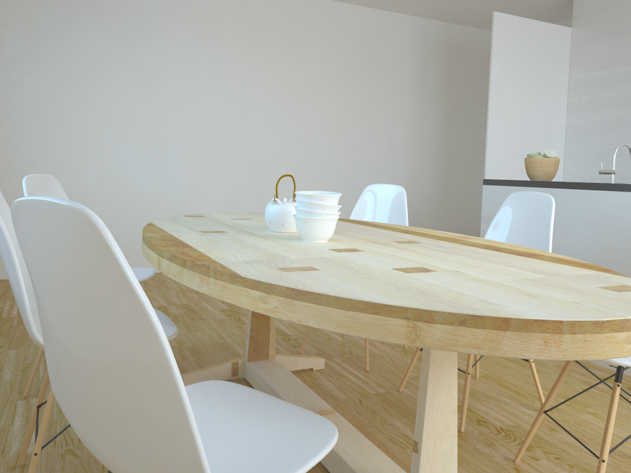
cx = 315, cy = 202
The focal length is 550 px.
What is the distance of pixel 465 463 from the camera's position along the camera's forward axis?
1813 millimetres

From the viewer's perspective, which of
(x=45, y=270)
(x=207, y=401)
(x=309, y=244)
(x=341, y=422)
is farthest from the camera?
(x=341, y=422)

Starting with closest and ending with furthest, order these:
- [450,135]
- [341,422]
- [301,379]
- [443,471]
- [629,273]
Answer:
[443,471], [341,422], [301,379], [629,273], [450,135]

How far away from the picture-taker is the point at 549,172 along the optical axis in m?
3.32

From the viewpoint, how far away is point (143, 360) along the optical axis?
69 cm

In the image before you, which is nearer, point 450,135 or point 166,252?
point 166,252

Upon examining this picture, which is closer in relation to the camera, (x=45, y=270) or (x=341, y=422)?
(x=45, y=270)

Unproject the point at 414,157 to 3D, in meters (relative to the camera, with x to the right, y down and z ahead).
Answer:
(1.10, -0.49, 6.08)

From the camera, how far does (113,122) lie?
4.70 m

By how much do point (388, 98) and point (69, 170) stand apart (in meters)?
3.25

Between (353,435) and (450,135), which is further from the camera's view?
(450,135)

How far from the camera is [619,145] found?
2.85 meters

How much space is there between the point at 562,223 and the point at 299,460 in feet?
8.52

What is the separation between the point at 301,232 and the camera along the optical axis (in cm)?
172

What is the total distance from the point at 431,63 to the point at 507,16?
54.7 inches

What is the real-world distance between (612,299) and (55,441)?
5.84 ft

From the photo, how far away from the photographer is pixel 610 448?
195 cm

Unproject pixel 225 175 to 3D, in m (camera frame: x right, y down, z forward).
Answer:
(-0.85, -0.25, 5.15)

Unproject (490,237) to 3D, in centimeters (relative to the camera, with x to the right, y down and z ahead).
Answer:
(81, 16, 251)

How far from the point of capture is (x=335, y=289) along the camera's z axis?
103cm

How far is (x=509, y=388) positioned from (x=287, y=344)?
1.16 meters

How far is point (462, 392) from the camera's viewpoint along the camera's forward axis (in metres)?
2.41

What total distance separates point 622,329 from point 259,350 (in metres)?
1.79
